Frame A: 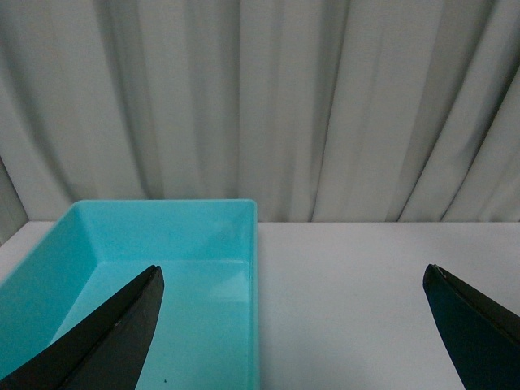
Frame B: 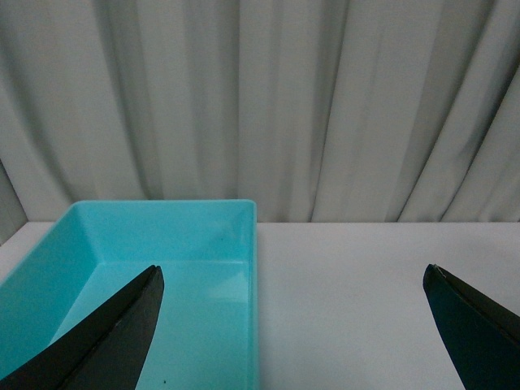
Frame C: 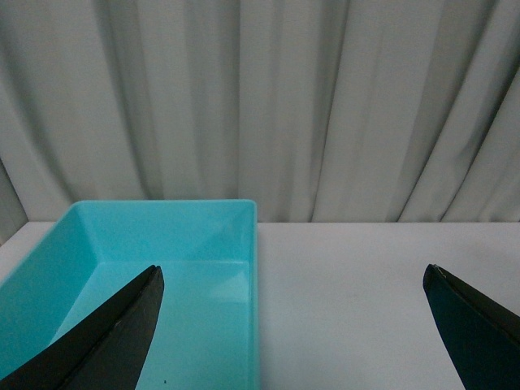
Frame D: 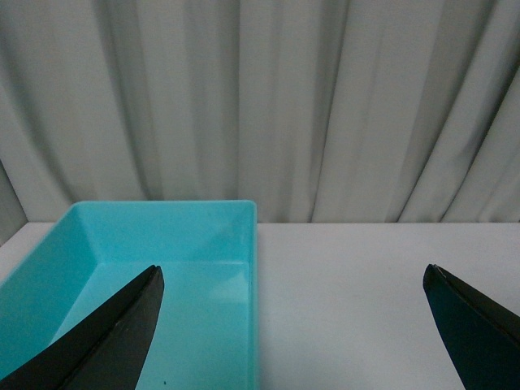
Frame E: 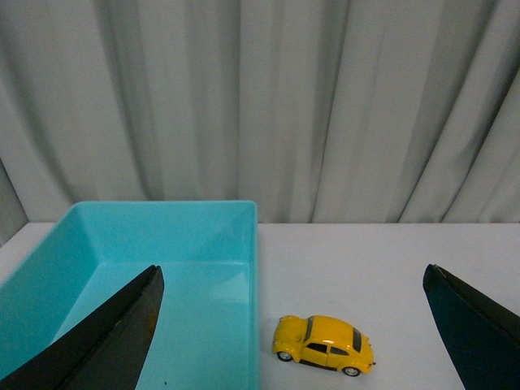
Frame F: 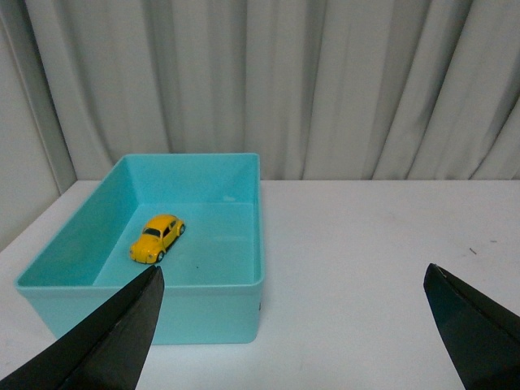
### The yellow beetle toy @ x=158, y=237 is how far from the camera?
about 462 mm

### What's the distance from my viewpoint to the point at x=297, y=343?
about 368 mm

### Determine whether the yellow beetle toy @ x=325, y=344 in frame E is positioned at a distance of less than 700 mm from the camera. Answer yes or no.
yes

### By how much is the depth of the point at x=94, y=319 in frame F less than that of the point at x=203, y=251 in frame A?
393 mm

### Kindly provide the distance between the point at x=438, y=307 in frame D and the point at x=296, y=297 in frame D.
about 348 mm

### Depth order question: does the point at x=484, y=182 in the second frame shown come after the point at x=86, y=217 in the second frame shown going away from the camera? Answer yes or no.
yes

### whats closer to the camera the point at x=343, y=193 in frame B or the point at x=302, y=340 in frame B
the point at x=302, y=340 in frame B

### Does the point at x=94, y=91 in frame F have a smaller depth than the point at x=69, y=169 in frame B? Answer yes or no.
no

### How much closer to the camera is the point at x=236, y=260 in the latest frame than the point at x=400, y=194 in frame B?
76 mm

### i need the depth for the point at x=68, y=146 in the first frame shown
about 476 mm

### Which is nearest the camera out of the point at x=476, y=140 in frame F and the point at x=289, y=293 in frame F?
the point at x=289, y=293 in frame F

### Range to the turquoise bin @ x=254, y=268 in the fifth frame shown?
about 324 mm

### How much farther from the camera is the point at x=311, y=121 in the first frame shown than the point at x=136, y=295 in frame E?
380 mm

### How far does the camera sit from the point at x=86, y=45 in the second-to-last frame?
about 383 mm

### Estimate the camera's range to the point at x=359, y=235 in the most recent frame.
about 554 mm

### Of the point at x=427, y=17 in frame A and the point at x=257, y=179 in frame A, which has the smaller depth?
the point at x=427, y=17 in frame A

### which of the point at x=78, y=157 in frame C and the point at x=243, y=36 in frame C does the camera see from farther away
the point at x=78, y=157 in frame C

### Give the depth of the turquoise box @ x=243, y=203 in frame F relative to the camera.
about 615 mm

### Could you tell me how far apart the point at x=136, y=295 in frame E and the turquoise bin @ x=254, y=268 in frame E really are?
about 248 mm

